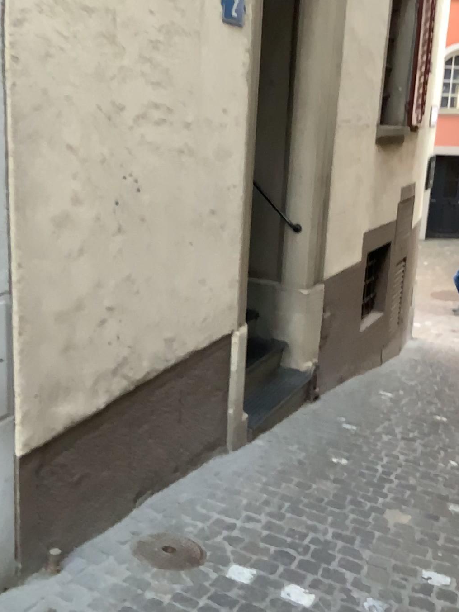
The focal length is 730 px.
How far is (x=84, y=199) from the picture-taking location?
8.04 ft

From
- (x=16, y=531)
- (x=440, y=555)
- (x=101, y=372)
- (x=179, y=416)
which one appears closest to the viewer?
(x=16, y=531)

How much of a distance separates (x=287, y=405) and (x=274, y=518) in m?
1.53

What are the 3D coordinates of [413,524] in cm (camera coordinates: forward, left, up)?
(325, -81, -96)

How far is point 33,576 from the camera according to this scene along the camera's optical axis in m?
2.44

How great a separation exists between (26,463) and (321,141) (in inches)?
123

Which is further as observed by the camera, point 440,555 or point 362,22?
point 362,22

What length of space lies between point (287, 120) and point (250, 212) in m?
0.66

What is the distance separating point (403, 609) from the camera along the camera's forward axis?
2.58 m

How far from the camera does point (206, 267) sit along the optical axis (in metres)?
3.43

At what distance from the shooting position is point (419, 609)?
260 cm

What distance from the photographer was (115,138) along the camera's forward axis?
256 centimetres

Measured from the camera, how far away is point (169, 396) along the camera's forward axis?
331 cm

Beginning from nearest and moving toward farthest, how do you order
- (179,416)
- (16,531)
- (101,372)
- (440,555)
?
1. (16,531)
2. (101,372)
3. (440,555)
4. (179,416)

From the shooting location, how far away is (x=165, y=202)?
2.97m

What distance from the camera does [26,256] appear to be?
2.25m

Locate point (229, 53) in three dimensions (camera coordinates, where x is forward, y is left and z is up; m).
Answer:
(3.30, 0.00, 1.16)

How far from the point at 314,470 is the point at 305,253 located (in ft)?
5.78

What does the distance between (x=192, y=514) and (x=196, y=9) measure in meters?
2.09

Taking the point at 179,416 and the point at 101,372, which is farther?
the point at 179,416

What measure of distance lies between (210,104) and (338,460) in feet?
6.41

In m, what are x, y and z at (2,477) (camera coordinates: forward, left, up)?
(2.30, 0.71, -0.54)

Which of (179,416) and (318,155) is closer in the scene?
(179,416)
